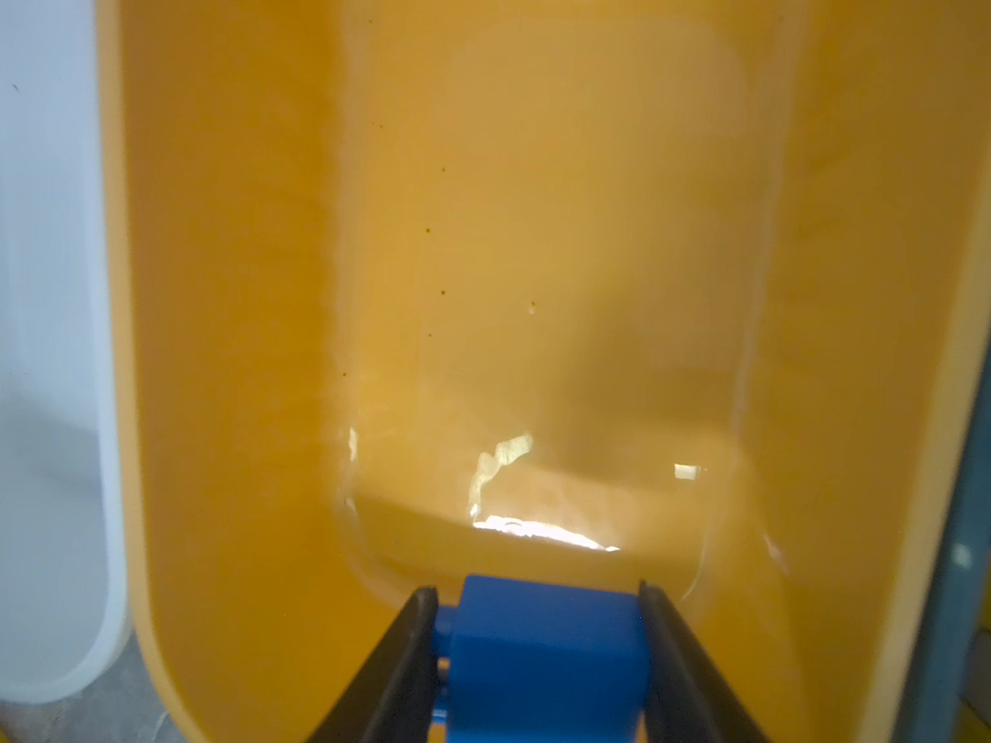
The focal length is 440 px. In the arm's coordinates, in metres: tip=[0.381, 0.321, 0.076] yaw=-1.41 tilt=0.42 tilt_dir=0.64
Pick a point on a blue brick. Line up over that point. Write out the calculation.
Blue brick: at (545, 653)
Spot straight below the gripper: (533, 611)
Error right in the image ≈ 0.005 m
Error up in the image ≈ 0.001 m
Image right, in the arm's axes = (cos(yaw), sin(yaw)) = (cos(-1.41), sin(-1.41)) = (0.160, -0.987)
Image up, in the arm's axes = (-sin(yaw), cos(yaw)) = (0.987, 0.160)
Move = error right × image right + error up × image up = 0.005 × (0.160, -0.987) + 0.001 × (0.987, 0.160) = (0.002, -0.005) m
Goal = tip + move = (0.381, 0.321) + (0.002, -0.005) = (0.383, 0.316) m
Length of the move = √(0.002² + (-0.005)²) = 0.005 m
Lined up before the move (within 0.02 m)? 0.005 < 0.02, so yes
